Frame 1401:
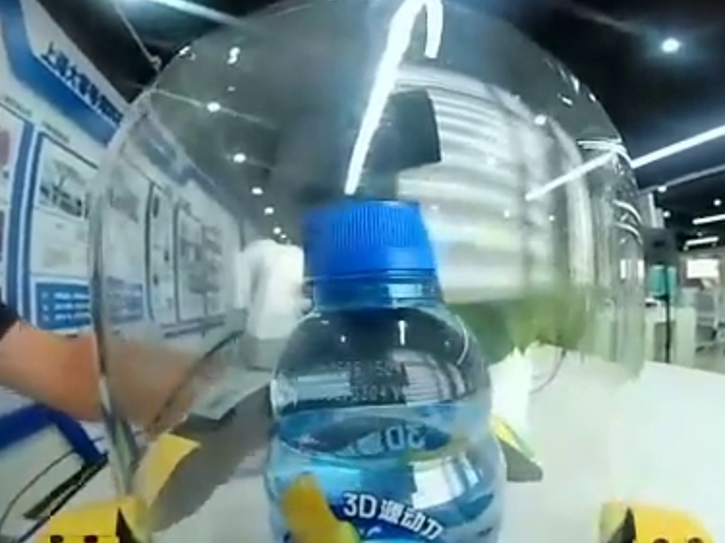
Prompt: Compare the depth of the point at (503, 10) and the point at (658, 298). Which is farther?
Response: the point at (658, 298)

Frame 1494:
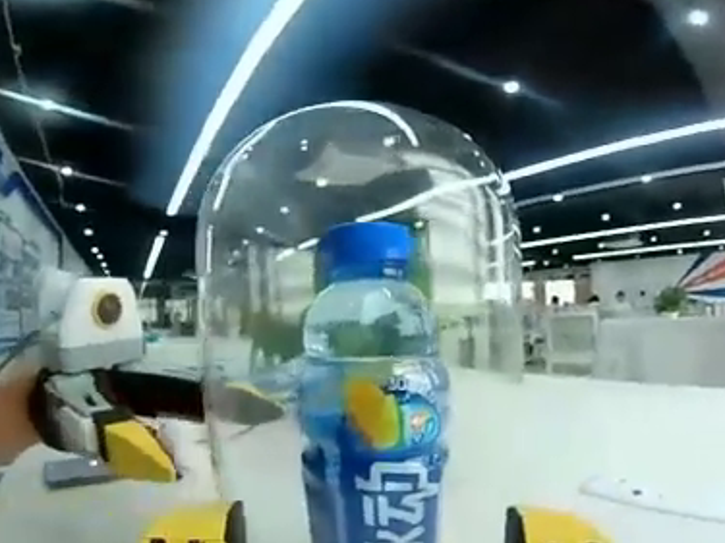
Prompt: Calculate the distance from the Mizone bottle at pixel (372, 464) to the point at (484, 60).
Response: Best guess: 3.2 meters.

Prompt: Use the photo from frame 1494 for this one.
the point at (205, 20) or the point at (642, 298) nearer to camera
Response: The point at (205, 20) is closer.

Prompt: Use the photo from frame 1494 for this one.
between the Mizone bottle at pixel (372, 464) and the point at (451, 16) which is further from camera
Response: It's the point at (451, 16).

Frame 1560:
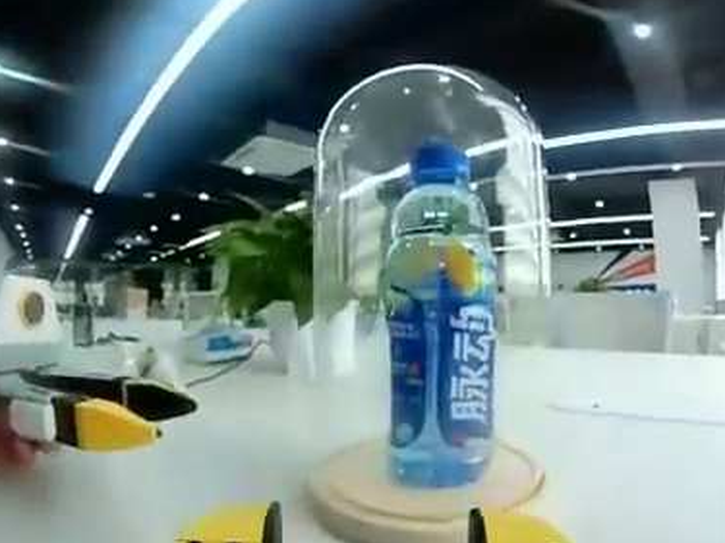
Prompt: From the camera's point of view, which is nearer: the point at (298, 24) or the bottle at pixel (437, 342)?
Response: It's the bottle at pixel (437, 342).

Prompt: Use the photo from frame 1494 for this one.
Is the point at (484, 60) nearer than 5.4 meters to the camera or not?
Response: Yep

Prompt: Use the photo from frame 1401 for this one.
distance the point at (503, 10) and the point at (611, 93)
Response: That's roughly 1.4 meters.

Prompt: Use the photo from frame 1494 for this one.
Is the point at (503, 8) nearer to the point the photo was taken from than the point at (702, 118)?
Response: Yep

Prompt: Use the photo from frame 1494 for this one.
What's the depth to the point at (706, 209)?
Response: Roughly 4.0 meters.

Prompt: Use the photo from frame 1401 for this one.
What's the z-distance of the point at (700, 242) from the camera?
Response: That's 4.3 meters.

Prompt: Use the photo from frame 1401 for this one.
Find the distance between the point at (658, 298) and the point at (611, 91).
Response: Best guess: 1.9 meters.

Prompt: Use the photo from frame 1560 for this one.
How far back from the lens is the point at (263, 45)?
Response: Depth: 2.7 meters.

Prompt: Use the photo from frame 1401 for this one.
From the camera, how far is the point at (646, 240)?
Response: It's roughly 3.1 meters from the lens.

